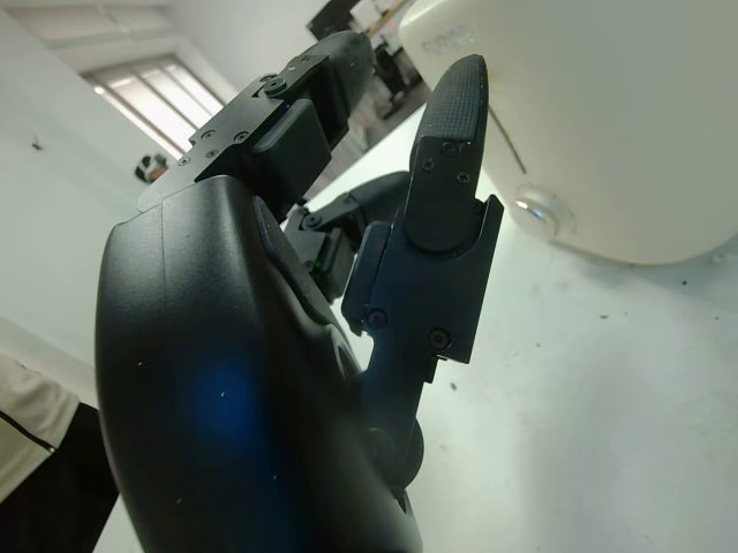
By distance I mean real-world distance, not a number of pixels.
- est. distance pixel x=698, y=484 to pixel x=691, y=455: 0.4 inches.
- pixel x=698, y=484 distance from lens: 4.2 inches.
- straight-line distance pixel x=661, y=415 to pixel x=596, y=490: 1.5 inches.
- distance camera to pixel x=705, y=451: 4.3 inches.
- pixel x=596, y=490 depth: 4.9 inches.
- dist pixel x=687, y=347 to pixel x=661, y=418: 1.3 inches.
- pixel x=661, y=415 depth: 4.9 inches.
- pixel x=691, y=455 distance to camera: 4.4 inches.
